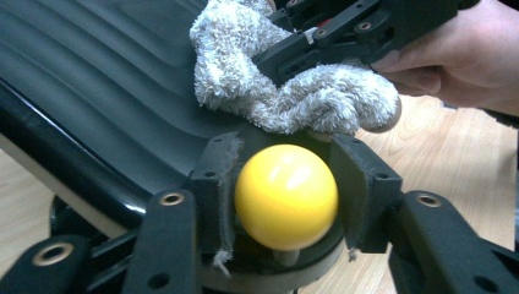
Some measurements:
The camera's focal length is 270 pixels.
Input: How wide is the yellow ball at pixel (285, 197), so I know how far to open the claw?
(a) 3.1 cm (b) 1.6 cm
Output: a
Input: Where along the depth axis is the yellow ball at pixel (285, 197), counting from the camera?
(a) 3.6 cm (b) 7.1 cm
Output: b
